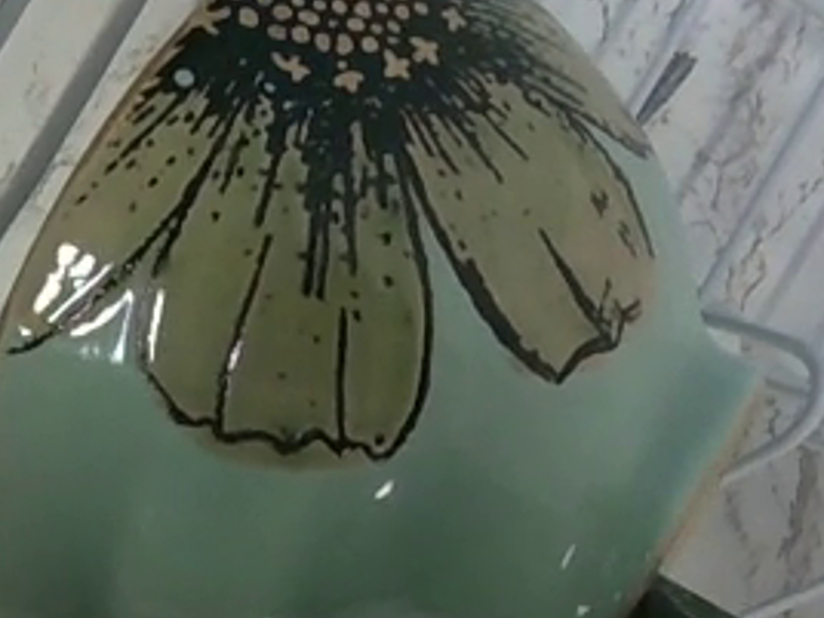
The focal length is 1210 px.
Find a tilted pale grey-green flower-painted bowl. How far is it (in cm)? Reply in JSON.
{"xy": [327, 484], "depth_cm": 11.6}
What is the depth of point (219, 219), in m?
0.113
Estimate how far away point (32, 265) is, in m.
0.115
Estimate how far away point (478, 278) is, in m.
0.118
